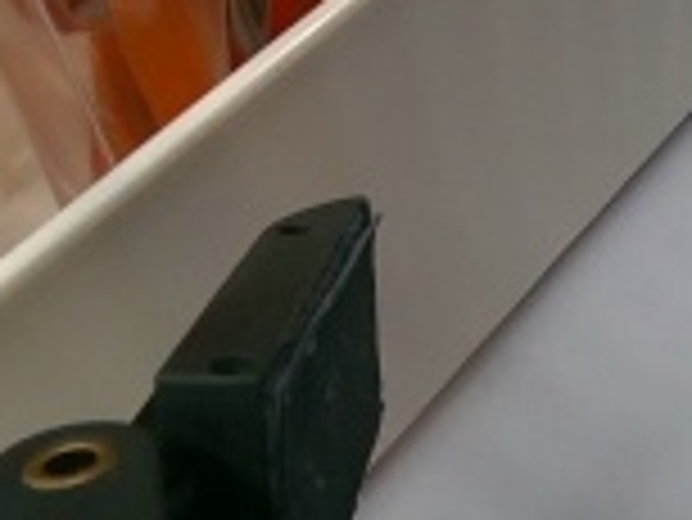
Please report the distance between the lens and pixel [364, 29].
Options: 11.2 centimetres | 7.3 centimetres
11.2 centimetres
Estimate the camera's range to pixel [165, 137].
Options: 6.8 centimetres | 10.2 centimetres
10.2 centimetres
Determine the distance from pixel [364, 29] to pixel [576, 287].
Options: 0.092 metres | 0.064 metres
0.092 metres
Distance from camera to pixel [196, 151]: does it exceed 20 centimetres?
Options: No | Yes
No
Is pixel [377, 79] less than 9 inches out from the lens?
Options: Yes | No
Yes
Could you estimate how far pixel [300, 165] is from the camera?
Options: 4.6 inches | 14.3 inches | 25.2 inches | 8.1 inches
4.6 inches
